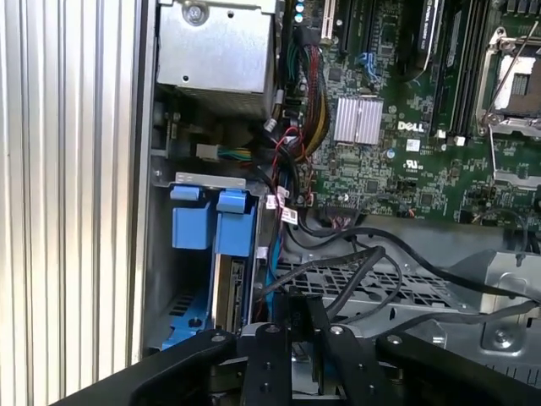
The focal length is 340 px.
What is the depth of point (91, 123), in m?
0.352
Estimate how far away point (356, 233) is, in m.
0.347
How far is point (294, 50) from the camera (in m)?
0.288
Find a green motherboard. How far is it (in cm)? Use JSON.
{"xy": [442, 177], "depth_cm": 34.2}
